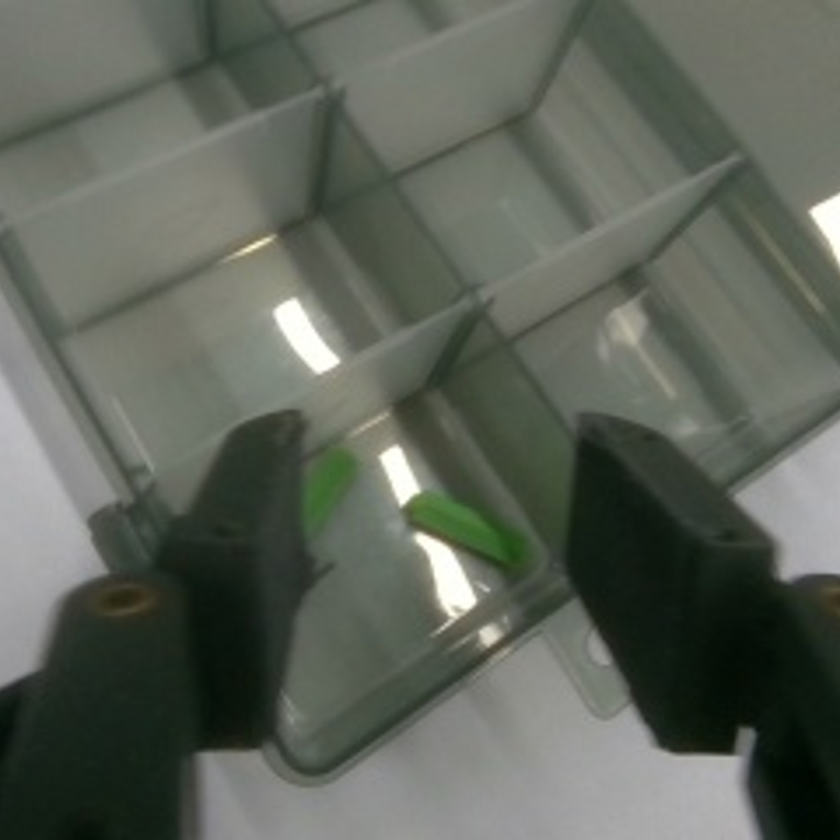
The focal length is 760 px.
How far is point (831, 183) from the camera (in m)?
0.198
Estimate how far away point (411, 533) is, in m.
0.156
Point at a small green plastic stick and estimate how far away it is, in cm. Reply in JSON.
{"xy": [439, 516], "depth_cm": 15.5}
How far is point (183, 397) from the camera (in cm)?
15.8
